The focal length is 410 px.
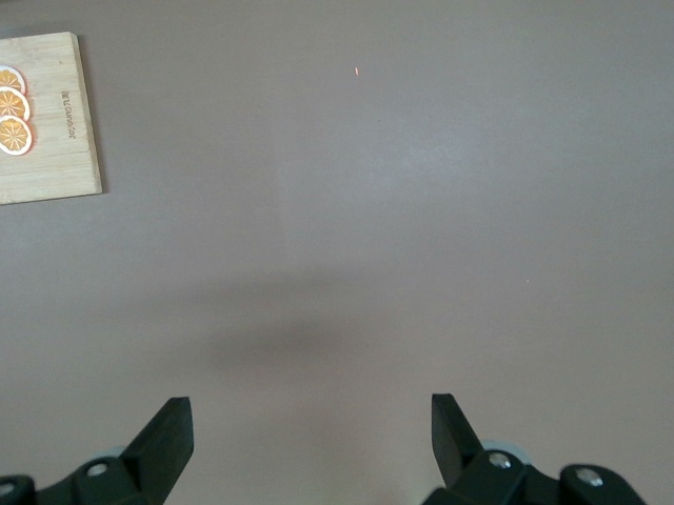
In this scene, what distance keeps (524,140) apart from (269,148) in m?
0.388

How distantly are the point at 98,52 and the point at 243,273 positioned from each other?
40.2 cm

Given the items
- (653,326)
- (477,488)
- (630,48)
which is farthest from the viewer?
(653,326)

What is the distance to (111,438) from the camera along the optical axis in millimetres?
691

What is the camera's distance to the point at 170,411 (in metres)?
0.147

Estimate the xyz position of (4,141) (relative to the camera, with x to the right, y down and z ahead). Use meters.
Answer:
(-0.507, -0.171, 0.612)

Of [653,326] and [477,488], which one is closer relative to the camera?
[477,488]

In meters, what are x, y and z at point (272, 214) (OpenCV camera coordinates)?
(-0.105, -0.063, 0.636)

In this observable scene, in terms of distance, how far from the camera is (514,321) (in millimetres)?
644

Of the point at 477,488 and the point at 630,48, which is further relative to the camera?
the point at 630,48

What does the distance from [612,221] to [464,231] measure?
0.226m

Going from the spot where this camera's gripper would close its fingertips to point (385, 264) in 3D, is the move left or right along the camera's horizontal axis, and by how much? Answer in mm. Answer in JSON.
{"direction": "right", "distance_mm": 83}

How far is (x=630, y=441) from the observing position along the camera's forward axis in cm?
66.2

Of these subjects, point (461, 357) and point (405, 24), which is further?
point (461, 357)

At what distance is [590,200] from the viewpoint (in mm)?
618

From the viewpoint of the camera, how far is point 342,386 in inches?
26.23

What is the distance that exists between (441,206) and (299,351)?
1.059ft

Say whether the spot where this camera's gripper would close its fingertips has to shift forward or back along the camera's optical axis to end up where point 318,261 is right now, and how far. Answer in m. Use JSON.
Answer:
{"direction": "forward", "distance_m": 0.479}

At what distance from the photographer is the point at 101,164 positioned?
0.634 metres

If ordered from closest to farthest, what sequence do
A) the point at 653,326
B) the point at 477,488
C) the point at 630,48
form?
the point at 477,488
the point at 630,48
the point at 653,326

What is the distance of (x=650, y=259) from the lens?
24.63 inches

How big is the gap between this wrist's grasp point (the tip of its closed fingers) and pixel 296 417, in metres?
0.557

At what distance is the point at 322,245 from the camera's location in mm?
640

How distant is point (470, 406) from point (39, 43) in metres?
0.868

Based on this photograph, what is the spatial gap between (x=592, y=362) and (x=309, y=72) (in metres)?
0.637

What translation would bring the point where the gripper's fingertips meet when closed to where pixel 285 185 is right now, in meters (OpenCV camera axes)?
(-0.072, -0.166, 0.466)

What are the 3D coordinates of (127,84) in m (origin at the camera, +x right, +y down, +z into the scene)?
(-0.324, -0.260, 0.618)
